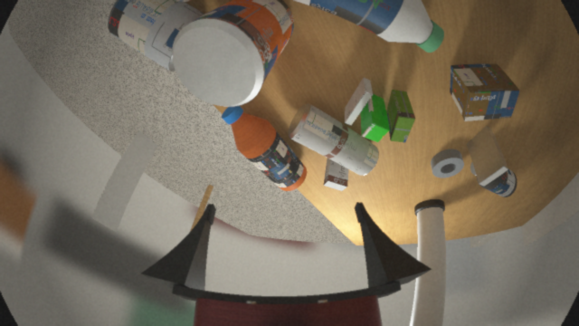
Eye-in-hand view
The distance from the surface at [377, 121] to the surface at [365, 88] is 3.9 centimetres.
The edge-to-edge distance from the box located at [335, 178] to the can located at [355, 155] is 2.0 centimetres.
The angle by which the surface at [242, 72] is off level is 0 deg.
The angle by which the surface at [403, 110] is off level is 90 deg.
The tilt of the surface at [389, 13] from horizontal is 2 deg.
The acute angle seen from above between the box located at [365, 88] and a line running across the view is 77 deg.
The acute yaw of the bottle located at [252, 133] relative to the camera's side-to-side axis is 59 deg.
